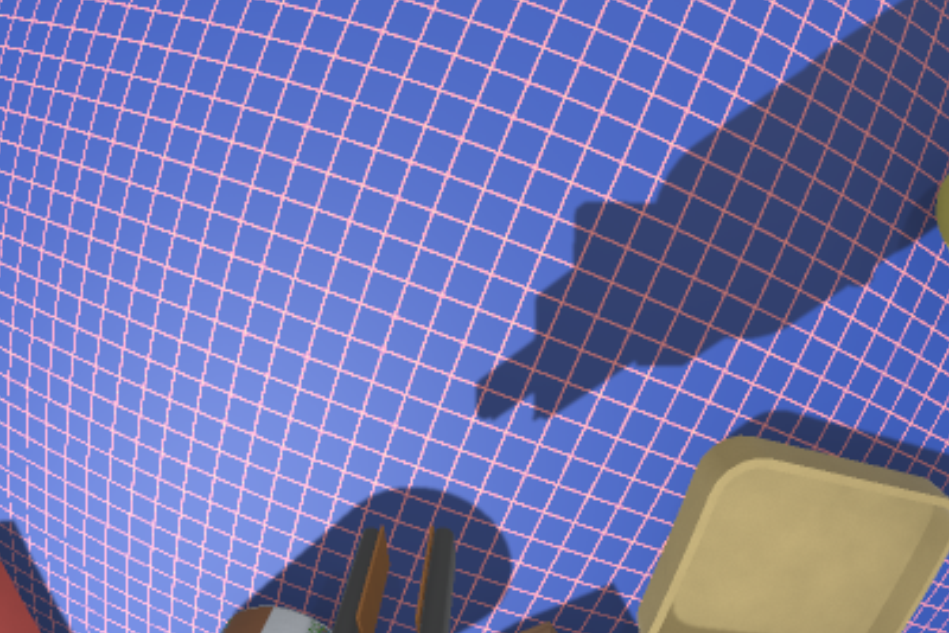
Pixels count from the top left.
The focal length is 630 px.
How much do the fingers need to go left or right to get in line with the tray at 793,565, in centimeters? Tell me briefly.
Just about 14.6 cm to the right.

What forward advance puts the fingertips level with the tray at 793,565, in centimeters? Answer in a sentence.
I'd say 4.1 cm.

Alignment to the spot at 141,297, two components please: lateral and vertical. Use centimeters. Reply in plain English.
10.7 cm to the left and 6.3 cm up in the end effector's frame.

